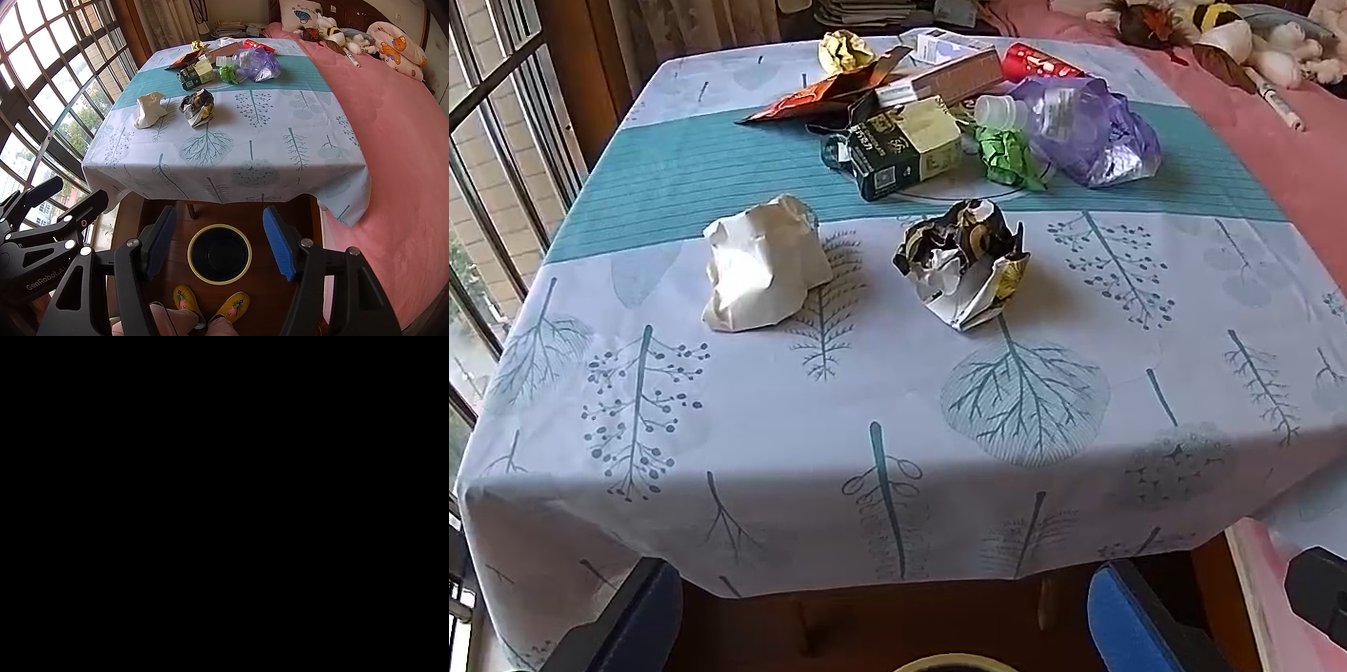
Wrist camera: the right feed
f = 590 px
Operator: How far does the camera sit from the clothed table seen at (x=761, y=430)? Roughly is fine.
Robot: 31 cm
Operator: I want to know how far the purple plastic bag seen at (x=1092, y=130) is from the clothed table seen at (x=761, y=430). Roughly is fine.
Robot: 36 cm
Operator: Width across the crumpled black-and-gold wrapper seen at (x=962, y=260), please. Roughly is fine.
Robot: 7 cm
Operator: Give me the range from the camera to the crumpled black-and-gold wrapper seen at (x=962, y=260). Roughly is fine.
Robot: 33 cm
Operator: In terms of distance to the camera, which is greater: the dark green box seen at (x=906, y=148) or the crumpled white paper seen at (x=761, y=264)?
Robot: the dark green box
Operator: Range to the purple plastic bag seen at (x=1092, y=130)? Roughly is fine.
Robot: 43 cm
